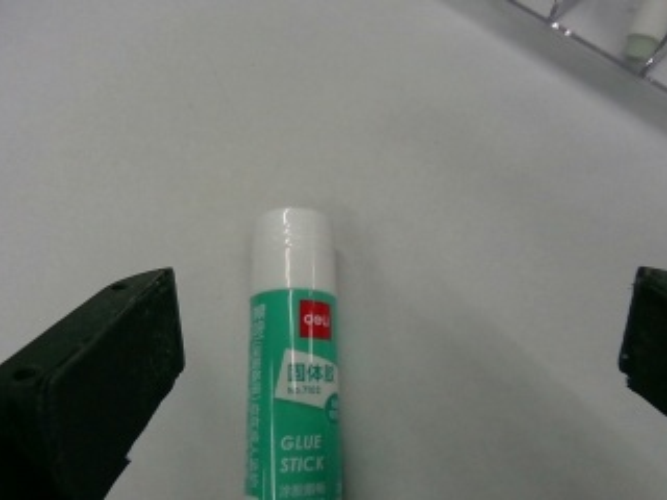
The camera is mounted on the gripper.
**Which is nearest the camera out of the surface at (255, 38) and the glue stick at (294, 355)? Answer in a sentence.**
The nearer to the camera, of the surface at (255, 38) and the glue stick at (294, 355), is the glue stick at (294, 355).

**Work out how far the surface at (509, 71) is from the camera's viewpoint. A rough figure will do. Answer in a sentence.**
Looking through the camera, the surface at (509, 71) is about 7 inches away.

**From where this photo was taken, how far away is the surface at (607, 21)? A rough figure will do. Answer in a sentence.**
As far as I can tell, the surface at (607, 21) is 7 inches from the camera.

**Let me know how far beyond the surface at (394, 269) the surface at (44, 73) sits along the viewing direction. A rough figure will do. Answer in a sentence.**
The front-to-back separation from the surface at (394, 269) back to the surface at (44, 73) is 2 inches.

